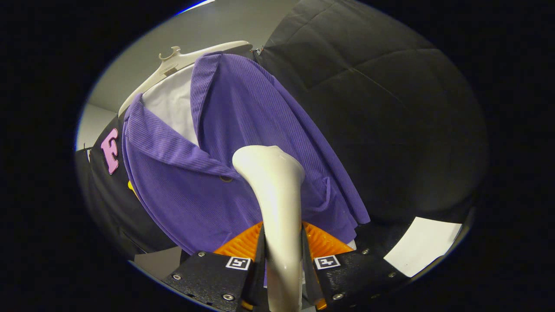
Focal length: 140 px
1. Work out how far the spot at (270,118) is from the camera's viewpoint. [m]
0.169 m
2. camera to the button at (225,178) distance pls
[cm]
16.9 cm
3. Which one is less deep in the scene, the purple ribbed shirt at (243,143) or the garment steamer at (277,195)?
the garment steamer
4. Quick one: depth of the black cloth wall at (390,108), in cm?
38.9 cm
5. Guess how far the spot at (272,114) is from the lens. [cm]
16.8 cm
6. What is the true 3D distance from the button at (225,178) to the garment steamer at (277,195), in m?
0.085 m
